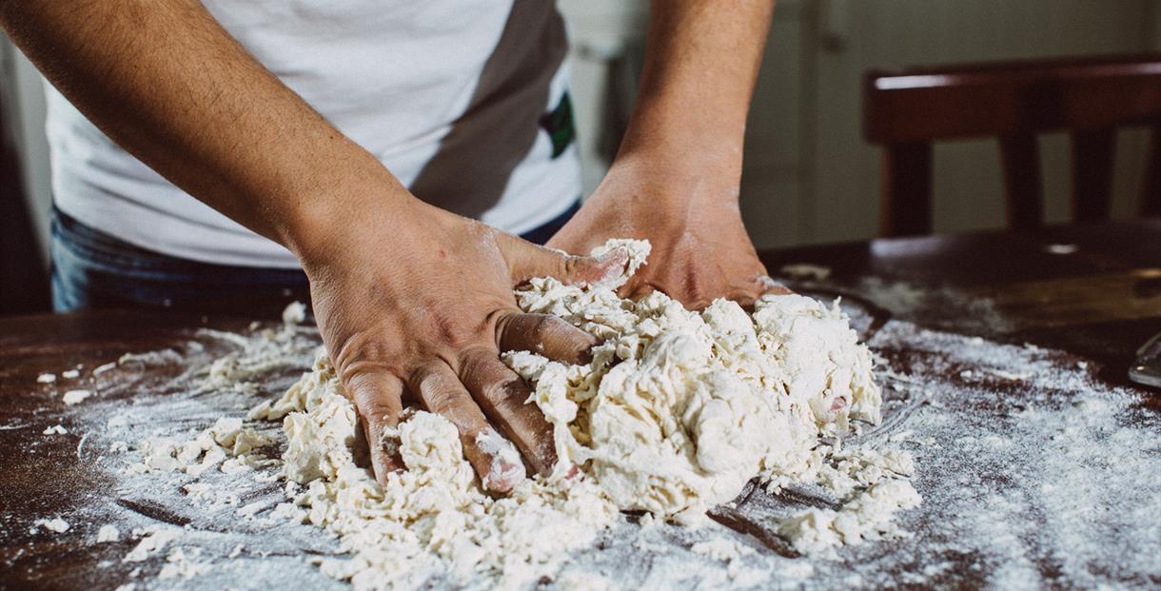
**So how far is the blue jeans at x=175, y=276 from the dough at x=606, y=421 in inches?**
18.9 inches

**How big is the dough along its longest side in inches?**
14.8 inches

**Depth to the blue jeans, please. Give it in inches.**
42.8 inches

